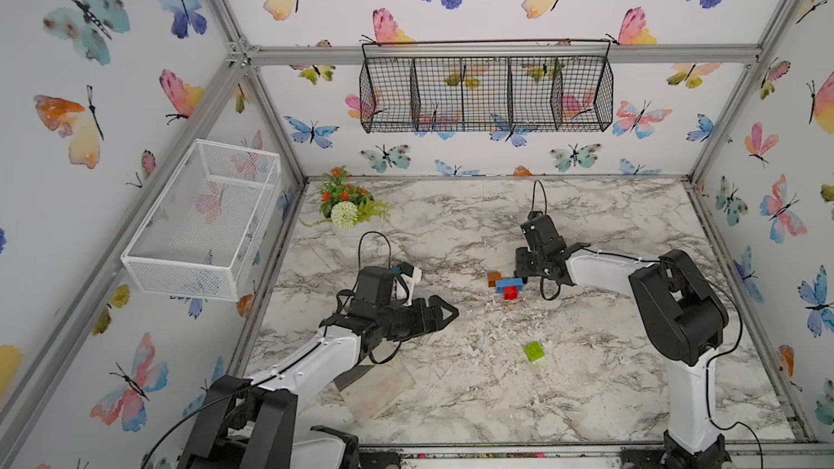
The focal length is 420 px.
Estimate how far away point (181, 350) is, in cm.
73.9
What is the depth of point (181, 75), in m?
0.797
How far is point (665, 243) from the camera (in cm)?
108.8
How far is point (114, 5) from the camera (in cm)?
66.3
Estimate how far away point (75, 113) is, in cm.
60.3
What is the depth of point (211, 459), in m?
0.422
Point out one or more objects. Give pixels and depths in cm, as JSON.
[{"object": "white mesh basket", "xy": [210, 214], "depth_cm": 88.8}, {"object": "green lego brick", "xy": [534, 351], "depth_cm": 89.1}, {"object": "black wire basket", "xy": [427, 85], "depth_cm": 99.9}, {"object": "flower plant white pot", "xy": [352, 211], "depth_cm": 94.0}]
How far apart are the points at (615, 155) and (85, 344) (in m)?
1.178
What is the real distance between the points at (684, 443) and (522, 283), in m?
0.448
